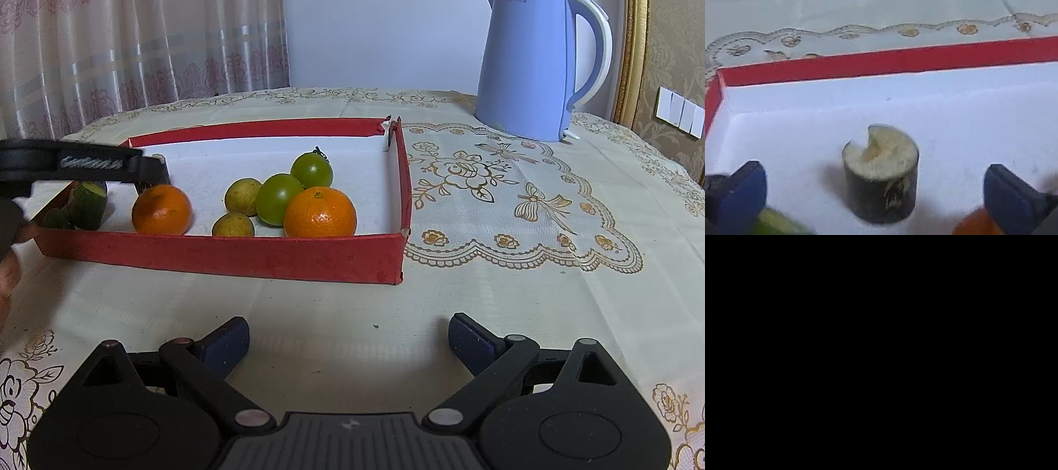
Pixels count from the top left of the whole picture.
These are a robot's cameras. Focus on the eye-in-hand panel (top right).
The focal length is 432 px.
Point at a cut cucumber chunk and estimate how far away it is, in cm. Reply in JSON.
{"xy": [881, 182], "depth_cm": 17.8}
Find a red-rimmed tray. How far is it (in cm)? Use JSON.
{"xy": [923, 59], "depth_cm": 27.6}
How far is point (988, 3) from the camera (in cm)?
42.8
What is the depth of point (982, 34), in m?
0.368
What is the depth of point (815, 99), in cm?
27.6
